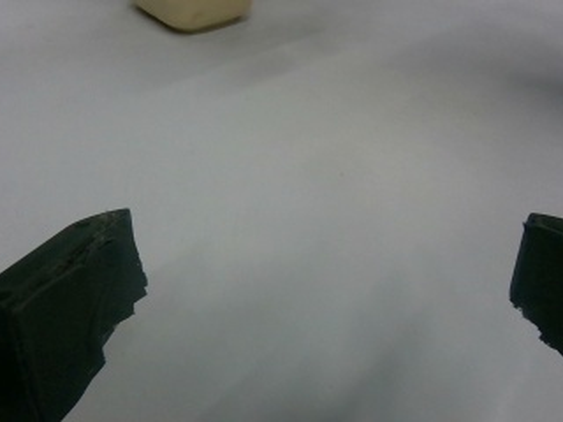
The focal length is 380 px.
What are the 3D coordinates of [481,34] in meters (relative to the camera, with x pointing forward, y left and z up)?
(0.363, -0.193, 0.171)

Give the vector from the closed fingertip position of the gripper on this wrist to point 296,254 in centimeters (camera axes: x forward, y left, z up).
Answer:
(5.8, 0.5, -1.2)

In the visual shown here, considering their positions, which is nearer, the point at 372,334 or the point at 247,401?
the point at 247,401

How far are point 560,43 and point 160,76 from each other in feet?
1.27

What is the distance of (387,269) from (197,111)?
0.14 metres

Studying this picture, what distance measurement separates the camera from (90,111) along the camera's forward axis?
0.721ft

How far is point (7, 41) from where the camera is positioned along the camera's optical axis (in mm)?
257

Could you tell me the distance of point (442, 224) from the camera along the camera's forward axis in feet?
0.64

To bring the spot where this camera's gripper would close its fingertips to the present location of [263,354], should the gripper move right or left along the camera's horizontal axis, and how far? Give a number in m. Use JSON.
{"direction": "left", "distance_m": 0.018}

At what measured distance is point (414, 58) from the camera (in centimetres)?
31.1

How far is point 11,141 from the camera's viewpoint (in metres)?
0.20

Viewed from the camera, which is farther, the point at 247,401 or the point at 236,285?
the point at 236,285

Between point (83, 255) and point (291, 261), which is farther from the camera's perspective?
point (291, 261)

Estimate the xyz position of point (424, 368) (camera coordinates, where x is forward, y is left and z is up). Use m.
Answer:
(0.144, -0.055, -0.060)

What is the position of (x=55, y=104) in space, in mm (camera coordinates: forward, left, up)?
(220, 129, 61)

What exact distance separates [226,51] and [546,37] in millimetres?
329

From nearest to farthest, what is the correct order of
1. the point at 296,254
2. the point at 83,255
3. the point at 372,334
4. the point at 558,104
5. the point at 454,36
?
1. the point at 83,255
2. the point at 372,334
3. the point at 296,254
4. the point at 558,104
5. the point at 454,36

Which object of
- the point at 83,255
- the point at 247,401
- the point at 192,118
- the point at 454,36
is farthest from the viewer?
the point at 454,36

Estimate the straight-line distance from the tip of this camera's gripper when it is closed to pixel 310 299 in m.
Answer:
0.05

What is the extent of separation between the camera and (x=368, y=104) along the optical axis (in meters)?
0.26

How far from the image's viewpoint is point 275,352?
0.465 feet

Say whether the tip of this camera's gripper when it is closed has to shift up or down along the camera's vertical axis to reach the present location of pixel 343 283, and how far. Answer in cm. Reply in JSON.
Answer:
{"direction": "down", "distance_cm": 2.4}

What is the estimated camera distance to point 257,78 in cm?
26.3

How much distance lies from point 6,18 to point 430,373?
350 mm

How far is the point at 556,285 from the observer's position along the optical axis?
7.5 centimetres

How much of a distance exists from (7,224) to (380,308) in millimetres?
162
